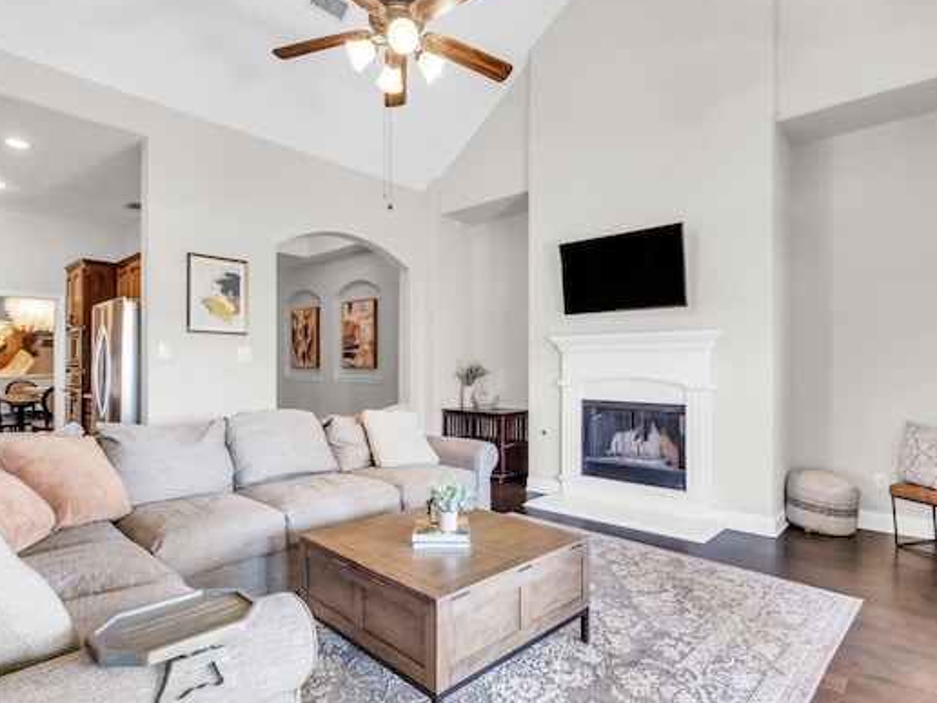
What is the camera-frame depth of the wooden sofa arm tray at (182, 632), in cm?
117.6
